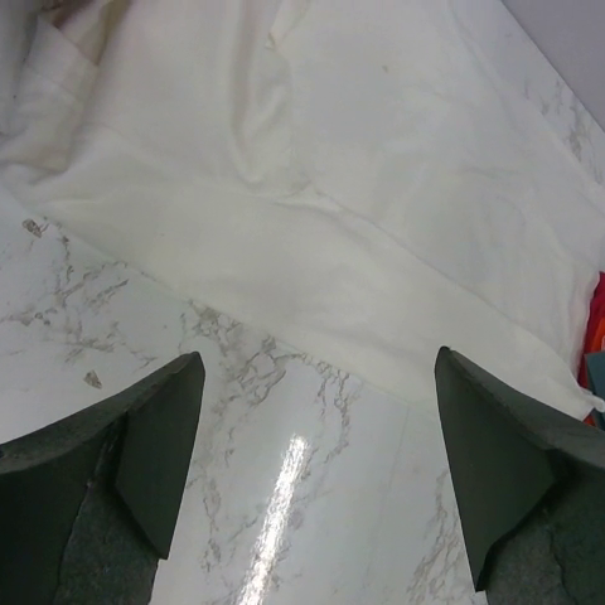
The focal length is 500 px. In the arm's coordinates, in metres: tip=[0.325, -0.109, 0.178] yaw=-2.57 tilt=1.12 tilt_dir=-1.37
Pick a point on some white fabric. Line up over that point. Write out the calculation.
White fabric: at (333, 179)
Spot straight below the gripper: (146, 365)
Gap right in the picture: about 0.130 m
Gap up in the picture: about 0.136 m
Picture right, in the arm's axes = (cos(yaw), sin(yaw)) = (cos(-2.57), sin(-2.57)) = (-0.841, -0.541)
Picture up, in the arm's axes = (-sin(yaw), cos(yaw)) = (0.541, -0.841)
Move = gap right * picture right + gap up * picture up = 0.130 * (-0.841, -0.541) + 0.136 * (0.541, -0.841) = (-0.036, -0.185) m
Goal = tip + move = (0.325, -0.109) + (-0.036, -0.185) = (0.289, -0.294) m
Distance to move = sqrt((-0.036)^2 + (-0.185)^2) = 0.188 m
Already lined up (within 0.02 m)? 0.188 >= 0.02, so no
